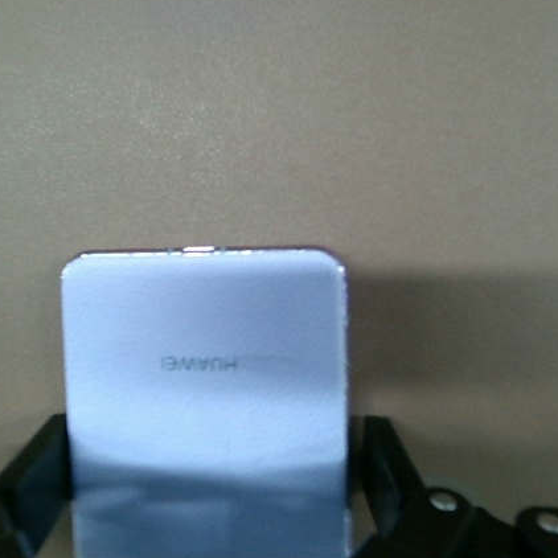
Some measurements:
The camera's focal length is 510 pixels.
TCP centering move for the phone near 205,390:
left by 0.3 centimetres, up by 2.7 centimetres
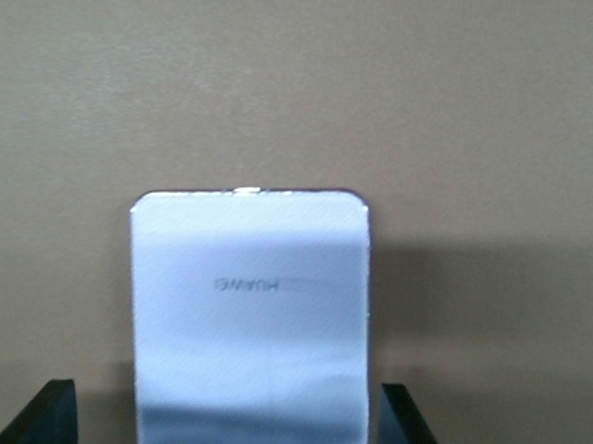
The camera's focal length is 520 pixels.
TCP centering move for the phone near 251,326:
right by 0.6 centimetres, up by 2.4 centimetres
